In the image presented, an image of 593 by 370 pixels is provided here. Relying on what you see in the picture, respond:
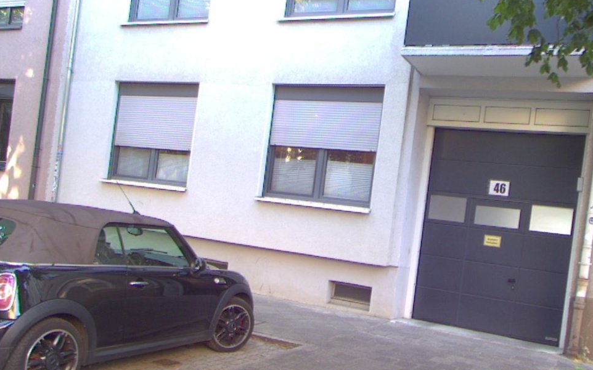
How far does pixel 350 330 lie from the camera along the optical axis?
819 centimetres

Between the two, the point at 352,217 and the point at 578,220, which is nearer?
the point at 578,220

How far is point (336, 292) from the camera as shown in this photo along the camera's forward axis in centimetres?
991

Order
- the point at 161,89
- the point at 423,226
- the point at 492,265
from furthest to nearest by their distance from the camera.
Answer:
the point at 161,89 > the point at 423,226 > the point at 492,265

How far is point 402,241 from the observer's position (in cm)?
925

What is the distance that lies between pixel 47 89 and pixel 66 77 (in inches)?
29.4

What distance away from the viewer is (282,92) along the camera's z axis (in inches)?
421

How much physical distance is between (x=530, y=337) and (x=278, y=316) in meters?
3.76

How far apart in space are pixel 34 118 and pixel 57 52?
144 cm

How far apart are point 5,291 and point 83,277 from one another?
59cm

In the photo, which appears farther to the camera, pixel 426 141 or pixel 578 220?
pixel 426 141

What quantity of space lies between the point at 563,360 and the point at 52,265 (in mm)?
6152

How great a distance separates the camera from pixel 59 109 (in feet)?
44.0

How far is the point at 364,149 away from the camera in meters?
9.74

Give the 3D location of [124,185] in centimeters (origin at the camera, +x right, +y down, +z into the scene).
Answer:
(-323, 2, 1215)

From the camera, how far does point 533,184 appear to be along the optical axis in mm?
8884

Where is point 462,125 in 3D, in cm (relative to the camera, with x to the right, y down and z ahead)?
(261, -90, 940)

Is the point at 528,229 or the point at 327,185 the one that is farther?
the point at 327,185

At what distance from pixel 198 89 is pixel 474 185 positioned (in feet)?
17.4

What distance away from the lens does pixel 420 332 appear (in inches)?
335

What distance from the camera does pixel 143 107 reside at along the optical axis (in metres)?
12.4

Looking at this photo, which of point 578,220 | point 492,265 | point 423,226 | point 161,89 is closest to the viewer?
point 578,220

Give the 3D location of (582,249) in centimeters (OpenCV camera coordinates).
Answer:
(386, 82, 781)
